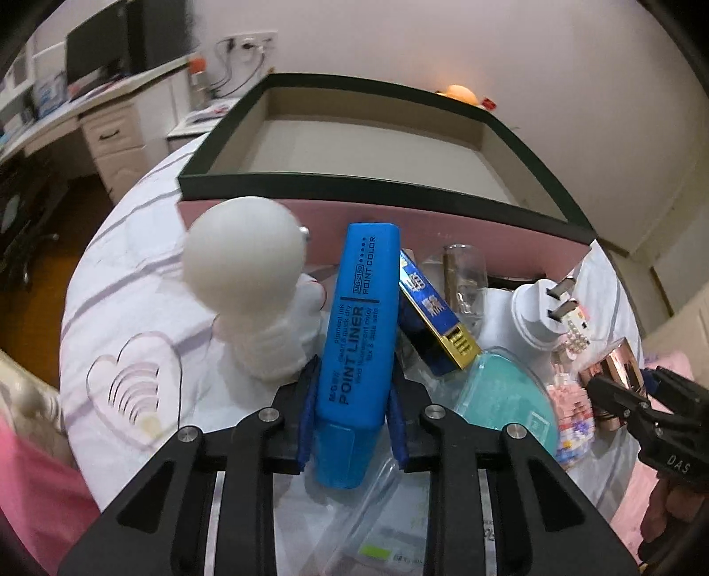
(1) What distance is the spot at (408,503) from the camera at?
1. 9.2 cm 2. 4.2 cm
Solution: 1. 9.2 cm
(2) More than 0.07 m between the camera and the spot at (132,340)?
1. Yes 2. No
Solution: 1. Yes
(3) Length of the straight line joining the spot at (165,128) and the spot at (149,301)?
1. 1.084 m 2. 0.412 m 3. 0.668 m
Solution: 1. 1.084 m
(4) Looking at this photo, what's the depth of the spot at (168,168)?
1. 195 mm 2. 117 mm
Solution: 1. 195 mm
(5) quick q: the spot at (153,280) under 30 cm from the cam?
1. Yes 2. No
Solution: 1. Yes
